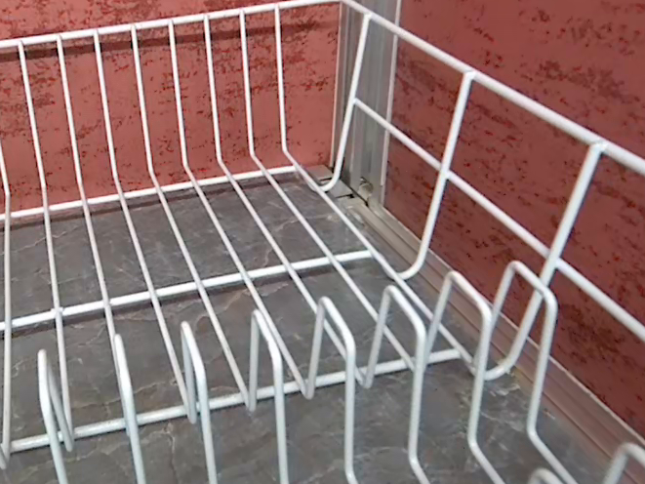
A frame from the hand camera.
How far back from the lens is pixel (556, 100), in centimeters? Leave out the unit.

39.8

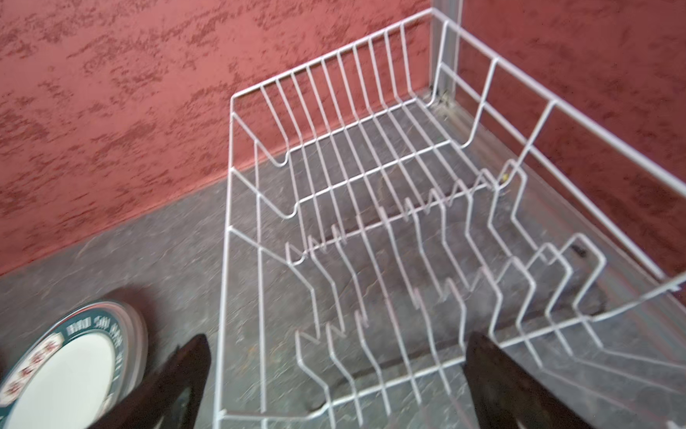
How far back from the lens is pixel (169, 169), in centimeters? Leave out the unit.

46.4

